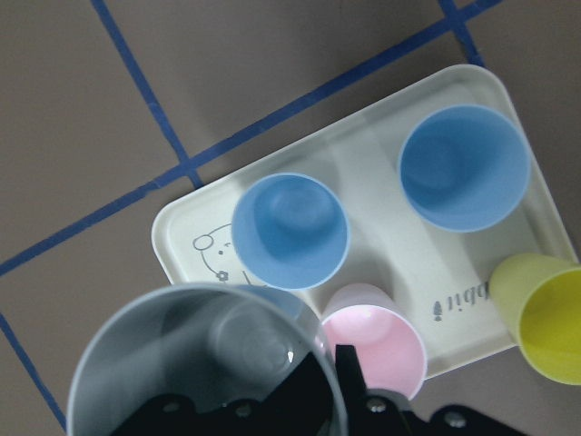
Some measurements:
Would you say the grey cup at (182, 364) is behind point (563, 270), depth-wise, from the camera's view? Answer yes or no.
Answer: No
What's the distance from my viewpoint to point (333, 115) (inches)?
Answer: Approximately 13.2 in
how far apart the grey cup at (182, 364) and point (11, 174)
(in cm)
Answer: Approximately 29.2 cm
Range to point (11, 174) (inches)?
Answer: Approximately 14.6 in
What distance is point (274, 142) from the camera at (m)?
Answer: Approximately 0.344 m
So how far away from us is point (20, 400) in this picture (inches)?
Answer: Approximately 16.0 in
